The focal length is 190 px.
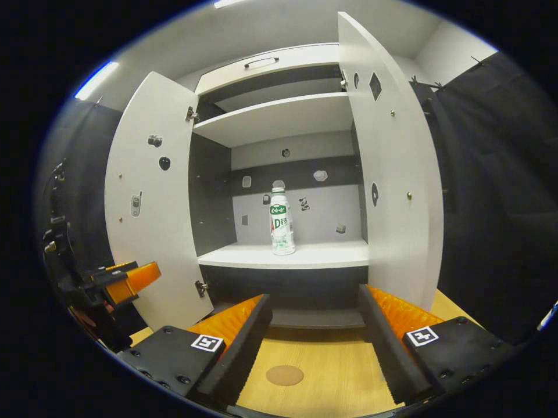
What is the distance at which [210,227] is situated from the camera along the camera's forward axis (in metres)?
0.607

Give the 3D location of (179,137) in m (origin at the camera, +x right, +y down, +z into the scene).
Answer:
(-0.289, -0.225, 0.437)

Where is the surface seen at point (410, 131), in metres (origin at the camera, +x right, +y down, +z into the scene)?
(0.111, -0.079, 0.118)

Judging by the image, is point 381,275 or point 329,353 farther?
point 329,353

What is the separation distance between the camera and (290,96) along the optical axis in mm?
551

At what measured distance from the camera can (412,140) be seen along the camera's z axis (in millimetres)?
120

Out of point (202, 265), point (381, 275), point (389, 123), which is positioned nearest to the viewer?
point (389, 123)

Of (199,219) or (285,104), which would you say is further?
(199,219)

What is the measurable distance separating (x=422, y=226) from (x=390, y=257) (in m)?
0.113

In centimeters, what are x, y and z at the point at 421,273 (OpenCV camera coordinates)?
(12.6, 6.7, 12.2)

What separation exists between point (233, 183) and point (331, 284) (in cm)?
61.6

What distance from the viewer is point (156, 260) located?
0.366 meters

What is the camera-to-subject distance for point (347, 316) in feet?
1.538

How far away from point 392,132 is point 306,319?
60.6 cm

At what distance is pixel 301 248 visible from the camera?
1.919ft

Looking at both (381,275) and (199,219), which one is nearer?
(381,275)

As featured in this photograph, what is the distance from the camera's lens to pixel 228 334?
83 mm

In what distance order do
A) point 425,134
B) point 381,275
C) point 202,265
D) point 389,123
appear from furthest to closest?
point 202,265, point 381,275, point 389,123, point 425,134

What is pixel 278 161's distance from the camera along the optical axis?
2.262 feet

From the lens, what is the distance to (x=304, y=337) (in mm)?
543

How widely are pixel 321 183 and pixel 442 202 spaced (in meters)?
0.551

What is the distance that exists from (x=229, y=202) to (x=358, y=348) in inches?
31.15

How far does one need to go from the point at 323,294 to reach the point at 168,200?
623 mm
